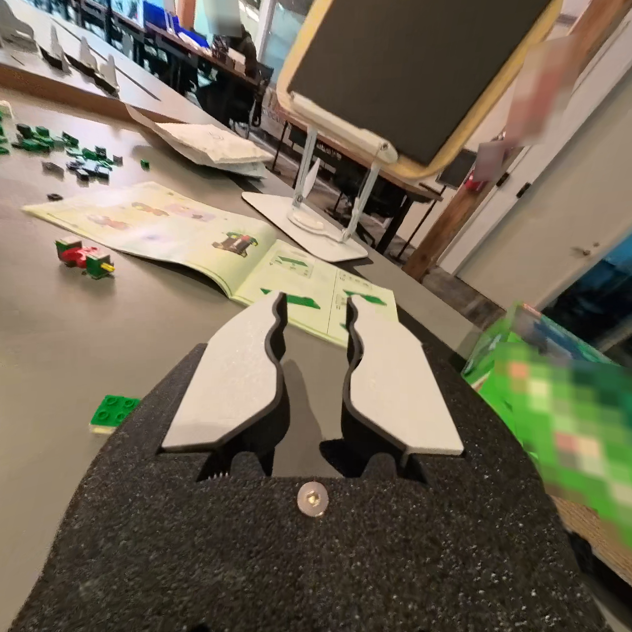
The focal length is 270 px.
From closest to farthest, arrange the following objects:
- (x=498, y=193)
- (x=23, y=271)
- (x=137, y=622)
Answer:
1. (x=137, y=622)
2. (x=23, y=271)
3. (x=498, y=193)

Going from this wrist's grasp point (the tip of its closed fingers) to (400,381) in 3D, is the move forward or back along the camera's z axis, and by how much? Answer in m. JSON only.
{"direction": "back", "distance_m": 0.064}

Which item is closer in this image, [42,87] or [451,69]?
[451,69]

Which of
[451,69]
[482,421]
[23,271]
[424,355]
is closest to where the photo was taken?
[482,421]

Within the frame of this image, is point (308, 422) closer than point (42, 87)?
Yes

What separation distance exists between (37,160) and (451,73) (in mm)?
498

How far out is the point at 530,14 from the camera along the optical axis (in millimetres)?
290

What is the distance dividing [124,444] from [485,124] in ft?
13.47

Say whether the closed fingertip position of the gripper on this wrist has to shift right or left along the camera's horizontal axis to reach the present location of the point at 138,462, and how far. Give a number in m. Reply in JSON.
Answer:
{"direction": "left", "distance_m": 0.039}

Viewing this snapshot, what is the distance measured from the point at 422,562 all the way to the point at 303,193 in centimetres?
286.8

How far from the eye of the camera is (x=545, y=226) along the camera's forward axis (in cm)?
285.5

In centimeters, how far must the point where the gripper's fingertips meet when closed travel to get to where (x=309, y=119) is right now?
41.7

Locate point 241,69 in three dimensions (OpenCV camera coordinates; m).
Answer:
(-0.777, -2.578, 2.774)

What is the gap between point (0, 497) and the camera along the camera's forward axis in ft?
0.35

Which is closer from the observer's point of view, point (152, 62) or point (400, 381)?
point (400, 381)

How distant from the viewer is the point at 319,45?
0.41 meters

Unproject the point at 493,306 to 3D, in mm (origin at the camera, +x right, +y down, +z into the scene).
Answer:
(2127, -112, 3170)

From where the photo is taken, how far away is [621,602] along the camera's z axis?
182mm

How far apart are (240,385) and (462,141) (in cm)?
39.5

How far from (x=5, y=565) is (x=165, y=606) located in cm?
11.7

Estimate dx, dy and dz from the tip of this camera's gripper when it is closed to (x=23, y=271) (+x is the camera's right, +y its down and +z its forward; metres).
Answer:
(-0.207, -0.022, 0.044)

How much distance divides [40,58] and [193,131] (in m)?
0.33

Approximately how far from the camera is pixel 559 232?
9.177 feet

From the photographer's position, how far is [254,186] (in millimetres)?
562

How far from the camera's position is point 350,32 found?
1.270 feet

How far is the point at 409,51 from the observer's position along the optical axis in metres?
0.35

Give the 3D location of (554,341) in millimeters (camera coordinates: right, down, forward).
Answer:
(285, 30, 316)
